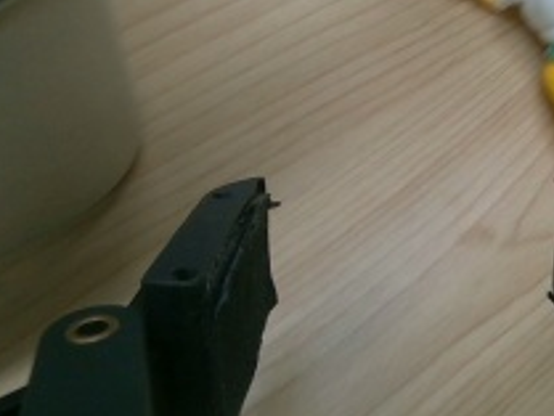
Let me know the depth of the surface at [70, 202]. 0.15 meters
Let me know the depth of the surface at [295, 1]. 0.20 meters
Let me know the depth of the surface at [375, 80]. 0.18 meters
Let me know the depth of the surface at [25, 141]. 0.13 meters
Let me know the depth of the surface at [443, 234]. 0.15 meters
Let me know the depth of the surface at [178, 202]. 0.16 meters
